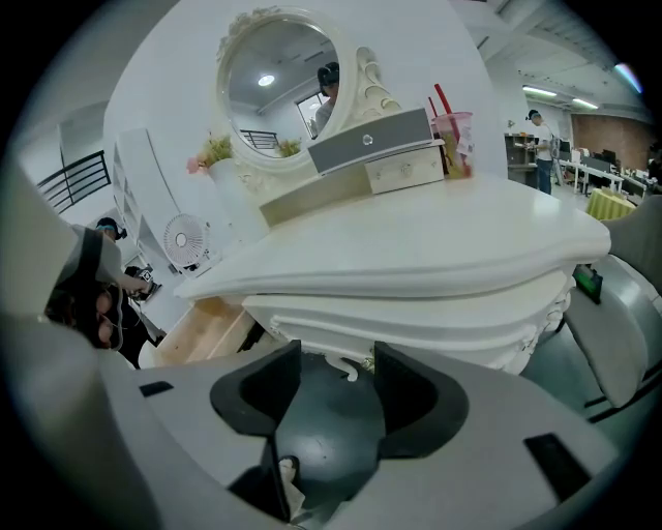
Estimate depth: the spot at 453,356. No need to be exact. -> 101 millimetres
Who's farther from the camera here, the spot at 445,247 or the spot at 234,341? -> the spot at 234,341
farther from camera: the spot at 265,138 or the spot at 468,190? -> the spot at 265,138
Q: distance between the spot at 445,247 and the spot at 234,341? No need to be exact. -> 310 millimetres
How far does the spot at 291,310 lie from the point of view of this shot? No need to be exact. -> 185 millimetres
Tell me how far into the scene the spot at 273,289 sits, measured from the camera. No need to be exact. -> 190 millimetres
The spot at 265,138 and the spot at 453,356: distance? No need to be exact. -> 809 millimetres
